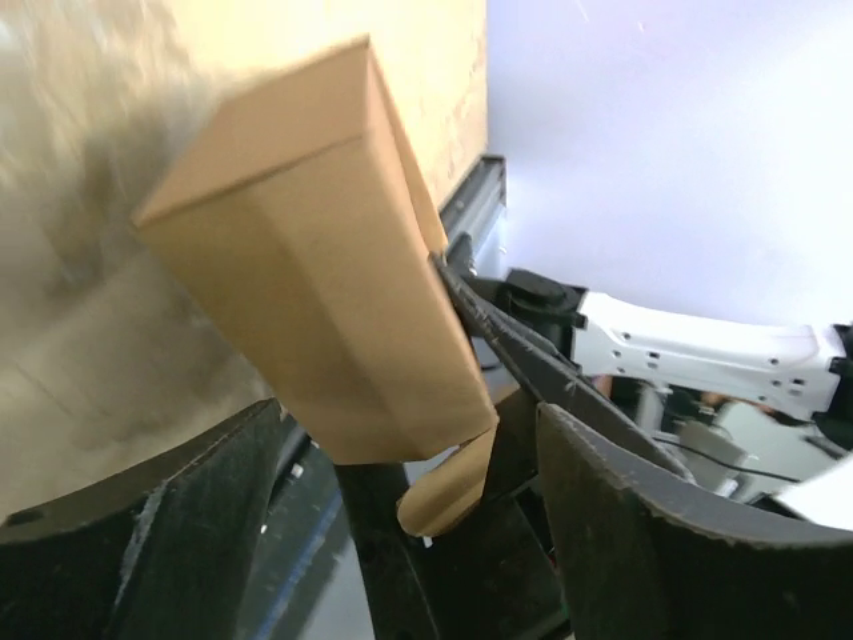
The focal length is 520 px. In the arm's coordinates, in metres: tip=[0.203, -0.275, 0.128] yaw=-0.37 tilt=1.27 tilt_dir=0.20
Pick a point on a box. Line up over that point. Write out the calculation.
Box: pixel (295, 220)
Spot straight below the gripper: (323, 395)
Offset right in the picture: about -0.018 m
Offset up in the picture: about 0.054 m
Picture right, in the arm's axes = (cos(yaw), sin(yaw)) = (cos(-0.37), sin(-0.37)) = (0.932, -0.362)
Picture up, in the arm's axes = (-sin(yaw), cos(yaw)) = (0.362, 0.932)
Move = offset right * picture right + offset up * picture up = -0.018 * (0.932, -0.362) + 0.054 * (0.362, 0.932) = (0.003, 0.057) m
New position = tip + move = (0.203, -0.275) + (0.003, 0.057) = (0.206, -0.218) m
Length of the move = sqrt(0.003^2 + 0.057^2) = 0.057 m
Already lined up (within 0.02 m)? 0.057 >= 0.02, so no
